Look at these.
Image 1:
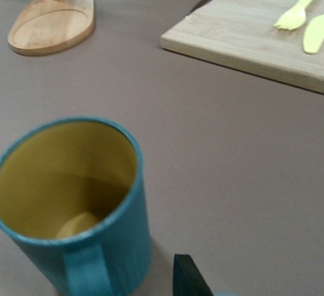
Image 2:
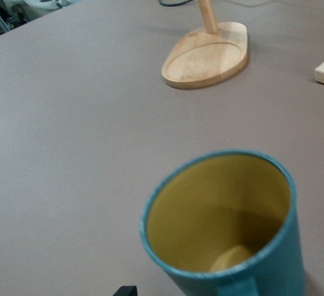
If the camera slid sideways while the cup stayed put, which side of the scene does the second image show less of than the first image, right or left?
Right.
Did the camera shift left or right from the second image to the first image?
Right.
